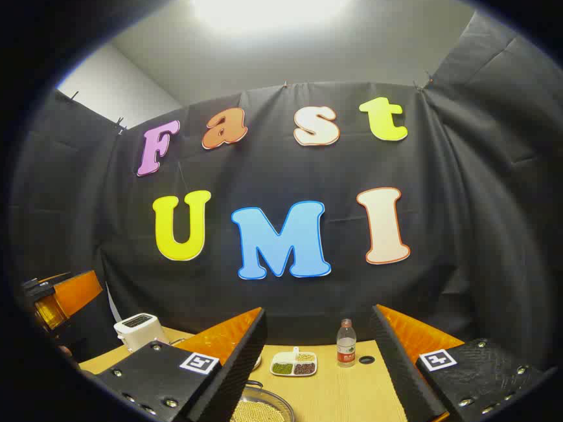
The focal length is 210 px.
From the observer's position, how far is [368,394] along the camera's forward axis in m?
0.321

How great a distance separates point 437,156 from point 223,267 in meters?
0.918

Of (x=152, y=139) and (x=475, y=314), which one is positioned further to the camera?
(x=152, y=139)

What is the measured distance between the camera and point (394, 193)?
0.643m

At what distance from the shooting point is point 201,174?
788mm

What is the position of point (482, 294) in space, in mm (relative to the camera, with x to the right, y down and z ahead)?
(703, 306, 440)

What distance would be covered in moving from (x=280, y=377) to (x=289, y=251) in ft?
1.576

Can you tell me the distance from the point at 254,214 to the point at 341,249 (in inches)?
12.38

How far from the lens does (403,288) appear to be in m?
0.594

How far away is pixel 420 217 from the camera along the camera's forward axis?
2.022 feet

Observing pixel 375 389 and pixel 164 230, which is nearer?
pixel 375 389

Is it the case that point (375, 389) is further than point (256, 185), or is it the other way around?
point (256, 185)

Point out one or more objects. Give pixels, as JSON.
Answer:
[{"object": "wooden bench", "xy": [346, 399]}, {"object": "pot", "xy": [258, 418]}]

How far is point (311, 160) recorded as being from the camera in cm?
71.1

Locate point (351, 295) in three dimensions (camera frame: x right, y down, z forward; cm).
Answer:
(22.8, 31.4, 62.7)

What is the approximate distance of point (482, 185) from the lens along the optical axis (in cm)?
48.5

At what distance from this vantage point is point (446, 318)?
0.535 m

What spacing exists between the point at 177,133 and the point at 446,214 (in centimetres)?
116.7
